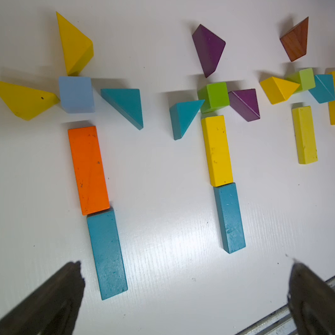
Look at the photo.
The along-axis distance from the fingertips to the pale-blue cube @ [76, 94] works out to 15 cm.
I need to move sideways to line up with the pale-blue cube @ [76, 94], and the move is 11 cm to the left.
